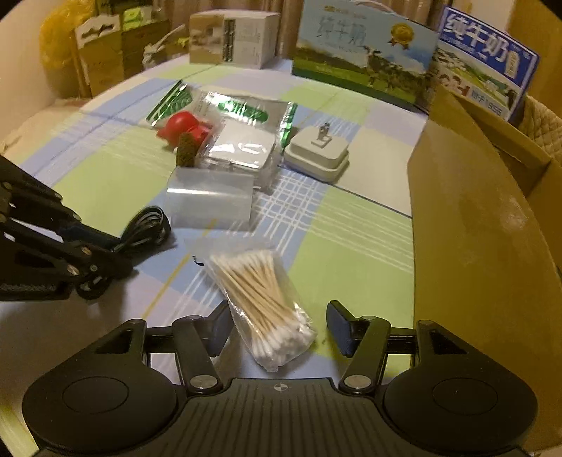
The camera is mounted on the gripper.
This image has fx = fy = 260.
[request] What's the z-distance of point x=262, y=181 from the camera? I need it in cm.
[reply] 25 centimeters.
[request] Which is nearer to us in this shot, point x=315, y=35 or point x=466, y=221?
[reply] Point x=466, y=221.
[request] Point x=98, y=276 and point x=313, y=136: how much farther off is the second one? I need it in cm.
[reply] 12 centimeters.
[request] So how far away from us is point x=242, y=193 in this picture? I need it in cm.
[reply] 21 centimeters.
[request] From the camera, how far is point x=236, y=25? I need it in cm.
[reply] 41 centimeters.
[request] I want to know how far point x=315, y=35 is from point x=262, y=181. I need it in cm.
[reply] 39 centimeters.
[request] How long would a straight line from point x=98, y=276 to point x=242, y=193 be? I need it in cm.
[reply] 13 centimeters.
